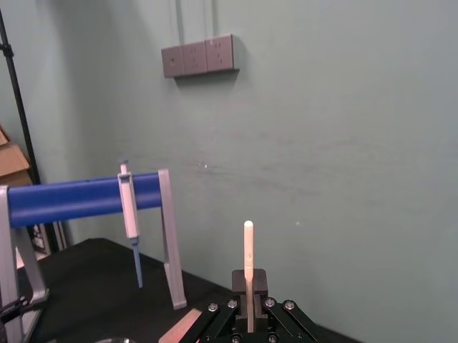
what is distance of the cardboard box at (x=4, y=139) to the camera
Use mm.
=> 1522 mm
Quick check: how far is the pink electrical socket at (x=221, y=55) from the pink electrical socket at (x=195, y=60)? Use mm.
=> 94 mm
